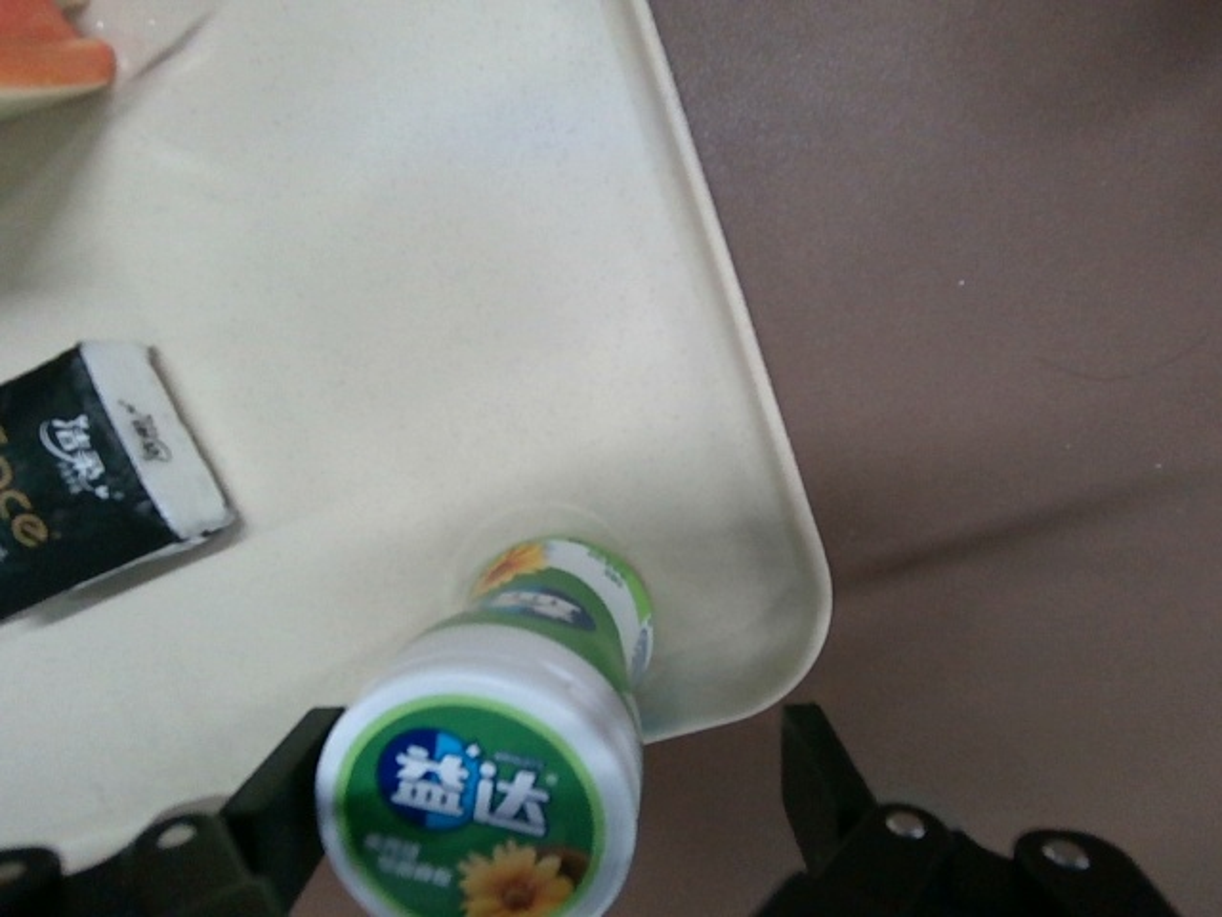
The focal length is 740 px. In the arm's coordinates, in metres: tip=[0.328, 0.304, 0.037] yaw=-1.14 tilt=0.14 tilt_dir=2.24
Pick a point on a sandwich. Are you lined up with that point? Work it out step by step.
Sandwich: at (48, 48)
Going straight down, the gripper lands at: (573, 712)
Gap right in the picture ≈ -0.126 m
Gap up in the picture ≈ 0.148 m
Picture right, in the arm's axes = (cos(yaw), sin(yaw)) = (cos(-1.14), sin(-1.14)) = (0.418, -0.909)
Picture up, in the arm's axes = (-sin(yaw), cos(yaw)) = (0.909, 0.418)
Move = gap right × picture right + gap up × picture up = -0.126 × (0.418, -0.909) + 0.148 × (0.909, 0.418) = (0.082, 0.176) m
New position = tip + move = (0.328, 0.304) + (0.082, 0.176) = (0.410, 0.480) m
Length of the move = √(0.082² + 0.176²) = 0.194 m
Lined up (within 0.02 m)? 0.194 ≥ 0.02, so no
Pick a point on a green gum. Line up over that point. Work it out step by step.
Green gum: at (501, 755)
Going straight down, the gripper lands at: (573, 712)
Gap right in the picture ≈ -0.004 m
Gap up in the picture ≈ 0.013 m (as if seen from straight overhead; perspective puts the point's pixel below the landing spot)
Picture right, in the arm's axes = (cos(yaw), sin(yaw)) = (cos(-1.14), sin(-1.14)) = (0.418, -0.909)
Picture up, in the arm's axes = (-sin(yaw), cos(yaw)) = (0.909, 0.418)
Move = gap right × picture right + gap up × picture up = -0.004 × (0.418, -0.909) + 0.013 × (0.909, 0.418) = (0.010, 0.009) m
New position = tip + move = (0.328, 0.304) + (0.010, 0.009) = (0.338, 0.313) m
Length of the move = √(0.010² + 0.009²) = 0.013 m
Already lined up (within 0.02 m)? 0.013 < 0.02, so yes
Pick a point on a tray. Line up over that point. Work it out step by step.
Tray: at (478, 287)
Going straight down, the gripper lands at: (573, 712)
Gap right in the picture ≈ -0.031 m
Gap up in the picture ≈ 0.091 m
Picture right, in the arm's axes = (cos(yaw), sin(yaw)) = (cos(-1.14), sin(-1.14)) = (0.418, -0.909)
Picture up, in the arm's axes = (-sin(yaw), cos(yaw)) = (0.909, 0.418)
Move = gap right × picture right + gap up × picture up = -0.031 × (0.418, -0.909) + 0.091 × (0.909, 0.418) = (0.070, 0.066) m
New position = tip + move = (0.328, 0.304) + (0.070, 0.066) = (0.398, 0.370) m
Length of the move = √(0.070² + 0.066²) = 0.096 m
Already lined up (within 0.02 m)? 0.096 ≥ 0.02, so no
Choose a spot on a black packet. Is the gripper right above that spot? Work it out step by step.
Black packet: at (84, 478)
Going straight down, the gripper lands at: (573, 712)
Gap right in the picture ≈ -0.122 m
Gap up in the picture ≈ 0.047 m
Picture right, in the arm's axes = (cos(yaw), sin(yaw)) = (cos(-1.14), sin(-1.14)) = (0.418, -0.909)
Picture up, in the arm's axes = (-sin(yaw), cos(yaw)) = (0.909, 0.418)
Move = gap right × picture right + gap up × picture up = -0.122 × (0.418, -0.909) + 0.047 × (0.909, 0.418) = (-0.008, 0.131) m
New position = tip + move = (0.328, 0.304) + (-0.008, 0.131) = (0.320, 0.435) m
Length of the move = √((-0.008)² + 0.131²) = 0.131 m
Lined up (within 0.02 m)? 0.131 ≥ 0.02, so no
